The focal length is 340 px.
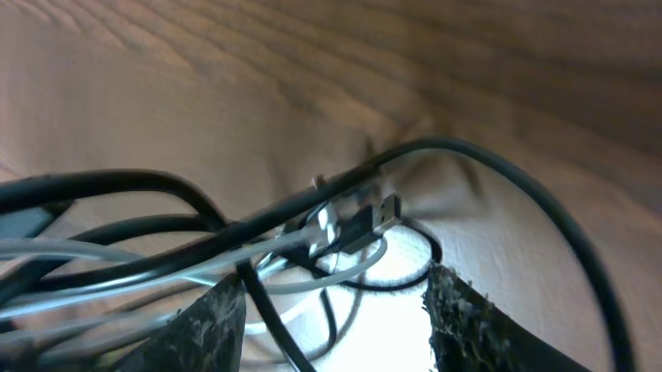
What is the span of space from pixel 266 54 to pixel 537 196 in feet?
0.551

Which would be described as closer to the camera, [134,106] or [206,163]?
[206,163]

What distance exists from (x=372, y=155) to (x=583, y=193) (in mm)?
93

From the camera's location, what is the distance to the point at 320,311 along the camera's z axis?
0.659 feet

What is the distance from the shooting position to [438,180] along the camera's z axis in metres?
0.163

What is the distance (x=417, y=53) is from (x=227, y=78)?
0.128m

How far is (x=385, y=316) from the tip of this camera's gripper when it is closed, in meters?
0.098

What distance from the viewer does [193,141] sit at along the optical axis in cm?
24.5

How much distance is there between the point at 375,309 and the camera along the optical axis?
0.600 feet

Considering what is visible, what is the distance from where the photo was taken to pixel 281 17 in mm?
201

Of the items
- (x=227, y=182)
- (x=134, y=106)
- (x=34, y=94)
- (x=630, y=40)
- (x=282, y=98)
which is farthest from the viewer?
(x=34, y=94)

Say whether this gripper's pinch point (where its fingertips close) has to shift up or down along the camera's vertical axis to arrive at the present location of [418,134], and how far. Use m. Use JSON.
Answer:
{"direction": "up", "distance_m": 0.059}

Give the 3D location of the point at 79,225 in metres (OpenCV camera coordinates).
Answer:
(-0.253, 0.042, 0.338)

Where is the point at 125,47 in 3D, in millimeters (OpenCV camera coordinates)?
(-169, -115, 279)

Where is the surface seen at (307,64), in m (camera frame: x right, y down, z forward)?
(-0.012, -0.070, 0.194)

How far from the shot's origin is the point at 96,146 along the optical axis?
12.25 inches

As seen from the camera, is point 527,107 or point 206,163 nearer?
point 527,107

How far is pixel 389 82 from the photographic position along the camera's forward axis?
171 mm

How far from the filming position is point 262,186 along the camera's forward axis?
0.216 m

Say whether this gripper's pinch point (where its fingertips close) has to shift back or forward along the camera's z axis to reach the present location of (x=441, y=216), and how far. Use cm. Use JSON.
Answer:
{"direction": "forward", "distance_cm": 6.8}

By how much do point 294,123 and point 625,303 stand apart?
175 mm

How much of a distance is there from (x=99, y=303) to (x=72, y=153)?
0.497 feet

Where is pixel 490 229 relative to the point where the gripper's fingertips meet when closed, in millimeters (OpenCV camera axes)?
(75, -14, 58)

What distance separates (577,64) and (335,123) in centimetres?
11.1

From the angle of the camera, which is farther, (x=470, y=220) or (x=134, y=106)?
(x=134, y=106)

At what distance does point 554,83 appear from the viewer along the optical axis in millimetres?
138

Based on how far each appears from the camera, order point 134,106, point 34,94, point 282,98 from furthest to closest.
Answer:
point 34,94
point 134,106
point 282,98
